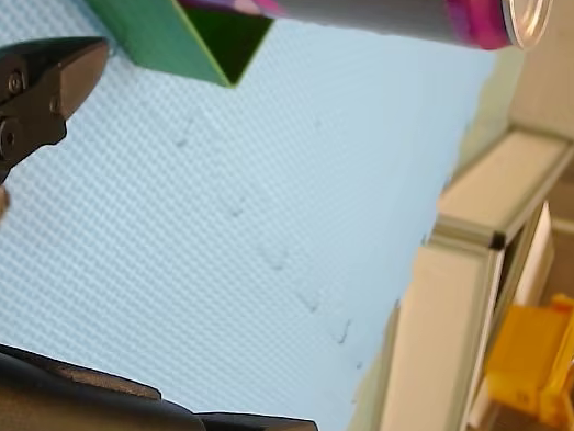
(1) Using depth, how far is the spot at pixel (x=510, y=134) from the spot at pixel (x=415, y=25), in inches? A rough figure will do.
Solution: 89 inches
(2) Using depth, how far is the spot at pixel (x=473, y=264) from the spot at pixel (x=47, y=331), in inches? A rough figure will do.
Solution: 59 inches
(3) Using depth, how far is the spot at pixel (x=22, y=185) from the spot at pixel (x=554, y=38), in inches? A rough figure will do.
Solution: 94 inches
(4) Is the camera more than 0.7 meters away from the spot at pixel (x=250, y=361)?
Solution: no
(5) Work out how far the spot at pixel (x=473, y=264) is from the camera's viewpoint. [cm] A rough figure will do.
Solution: 172 centimeters
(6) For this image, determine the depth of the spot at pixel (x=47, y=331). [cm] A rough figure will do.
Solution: 32 centimeters
